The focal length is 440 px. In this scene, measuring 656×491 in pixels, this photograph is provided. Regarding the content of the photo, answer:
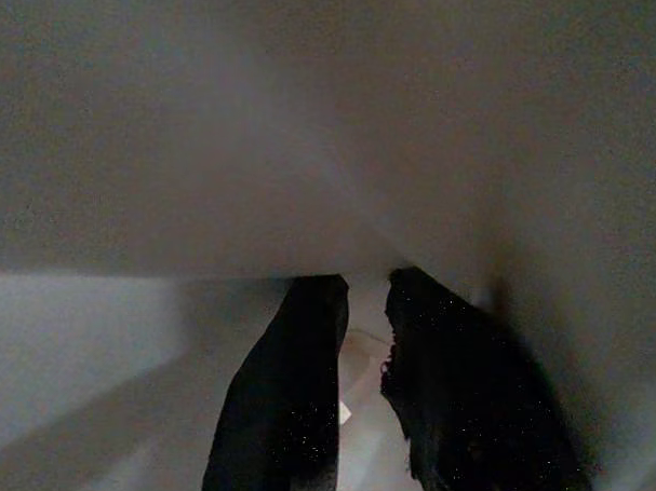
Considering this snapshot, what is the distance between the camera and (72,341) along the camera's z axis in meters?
0.08

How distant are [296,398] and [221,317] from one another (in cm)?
2.8

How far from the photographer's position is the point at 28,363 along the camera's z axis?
7.4 centimetres

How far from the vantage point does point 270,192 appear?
0.227ft

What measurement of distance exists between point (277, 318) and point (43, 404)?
44 mm

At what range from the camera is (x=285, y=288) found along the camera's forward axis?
82mm

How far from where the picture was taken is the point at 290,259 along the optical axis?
0.257 feet

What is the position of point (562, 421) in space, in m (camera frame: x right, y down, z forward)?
(0.033, 0.025, 0.060)

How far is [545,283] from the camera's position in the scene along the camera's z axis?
64mm

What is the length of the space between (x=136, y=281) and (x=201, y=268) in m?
0.01

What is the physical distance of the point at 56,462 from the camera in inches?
3.07

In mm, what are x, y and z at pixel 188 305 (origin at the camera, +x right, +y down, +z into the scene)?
(-26, 11, 81)

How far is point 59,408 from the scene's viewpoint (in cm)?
7.7

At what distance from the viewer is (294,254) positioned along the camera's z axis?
0.08m

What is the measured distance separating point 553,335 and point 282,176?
46 millimetres

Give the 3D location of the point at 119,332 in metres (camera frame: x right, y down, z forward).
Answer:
(-0.037, 0.016, 0.079)

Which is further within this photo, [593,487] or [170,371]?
[170,371]

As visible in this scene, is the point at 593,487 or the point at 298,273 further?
the point at 298,273

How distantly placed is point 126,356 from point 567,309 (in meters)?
0.07

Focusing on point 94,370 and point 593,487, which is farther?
point 94,370
